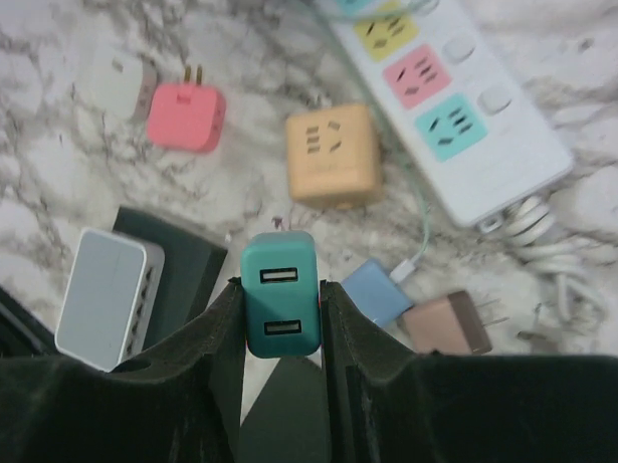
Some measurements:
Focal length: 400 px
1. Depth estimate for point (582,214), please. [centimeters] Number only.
25.3
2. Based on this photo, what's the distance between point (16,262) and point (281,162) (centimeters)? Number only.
30.6
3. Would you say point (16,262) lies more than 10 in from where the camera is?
yes
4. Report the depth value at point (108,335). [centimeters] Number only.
30.1
